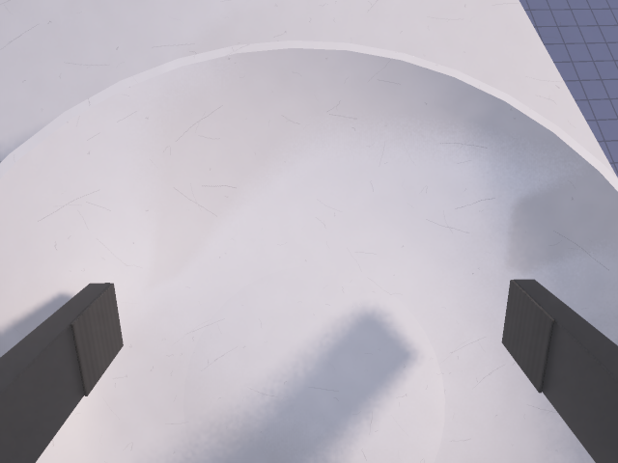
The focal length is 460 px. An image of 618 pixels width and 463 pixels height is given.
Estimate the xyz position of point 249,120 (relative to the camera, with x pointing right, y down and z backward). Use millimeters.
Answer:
(-19, -36, -149)

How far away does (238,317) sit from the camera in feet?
0.481

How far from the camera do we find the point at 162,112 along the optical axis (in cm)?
13.6

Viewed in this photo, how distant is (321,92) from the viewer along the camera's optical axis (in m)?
0.147

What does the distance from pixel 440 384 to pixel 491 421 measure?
18 millimetres

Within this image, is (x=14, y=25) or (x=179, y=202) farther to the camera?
(x=14, y=25)

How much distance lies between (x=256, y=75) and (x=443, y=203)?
0.074 meters

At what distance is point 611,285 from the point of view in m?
0.133

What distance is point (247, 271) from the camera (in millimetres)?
152

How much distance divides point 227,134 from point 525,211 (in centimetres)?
9.9

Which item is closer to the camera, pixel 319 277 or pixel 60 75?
pixel 319 277

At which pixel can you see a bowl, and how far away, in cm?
[307,258], 15.6 cm

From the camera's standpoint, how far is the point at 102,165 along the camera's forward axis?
5.22 inches

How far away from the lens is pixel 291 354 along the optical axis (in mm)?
144

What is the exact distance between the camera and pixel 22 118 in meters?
0.171

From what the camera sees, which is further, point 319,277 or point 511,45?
point 511,45

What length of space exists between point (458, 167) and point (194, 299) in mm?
97

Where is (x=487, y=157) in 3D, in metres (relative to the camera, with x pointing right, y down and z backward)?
(0.057, -0.024, -0.147)
